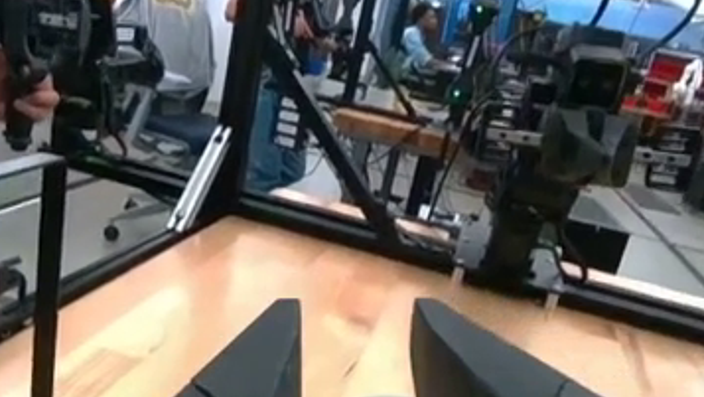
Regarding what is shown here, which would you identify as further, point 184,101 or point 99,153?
point 184,101

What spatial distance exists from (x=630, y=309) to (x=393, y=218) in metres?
0.28

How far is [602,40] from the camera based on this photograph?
62.8 cm

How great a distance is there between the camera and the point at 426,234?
0.86 m

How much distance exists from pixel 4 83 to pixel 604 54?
2.152 feet

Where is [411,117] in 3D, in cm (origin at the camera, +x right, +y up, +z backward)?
(19.3, 26.9, -218.5)

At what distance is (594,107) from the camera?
0.60 m

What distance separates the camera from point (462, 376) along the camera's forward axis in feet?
0.27

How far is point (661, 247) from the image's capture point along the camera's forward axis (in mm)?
4467

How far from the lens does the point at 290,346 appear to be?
0.08m

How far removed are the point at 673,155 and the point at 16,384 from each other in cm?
54.7

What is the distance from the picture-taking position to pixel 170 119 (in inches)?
114.56

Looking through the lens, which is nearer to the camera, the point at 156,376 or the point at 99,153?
the point at 156,376

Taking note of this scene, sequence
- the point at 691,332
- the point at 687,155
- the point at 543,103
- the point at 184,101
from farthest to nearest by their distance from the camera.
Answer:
the point at 184,101, the point at 691,332, the point at 543,103, the point at 687,155

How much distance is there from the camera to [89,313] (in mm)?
493

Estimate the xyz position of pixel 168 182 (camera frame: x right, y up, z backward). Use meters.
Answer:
(-0.243, 0.021, -0.833)

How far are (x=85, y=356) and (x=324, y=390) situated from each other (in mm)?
171

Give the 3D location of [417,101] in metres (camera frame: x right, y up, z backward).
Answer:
(0.248, 0.375, -2.547)

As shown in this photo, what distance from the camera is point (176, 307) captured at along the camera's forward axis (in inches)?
21.13

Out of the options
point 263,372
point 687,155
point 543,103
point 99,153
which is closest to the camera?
point 263,372

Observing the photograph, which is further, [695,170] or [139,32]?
[139,32]

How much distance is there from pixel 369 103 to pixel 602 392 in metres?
1.83

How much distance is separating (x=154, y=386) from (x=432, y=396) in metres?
0.36
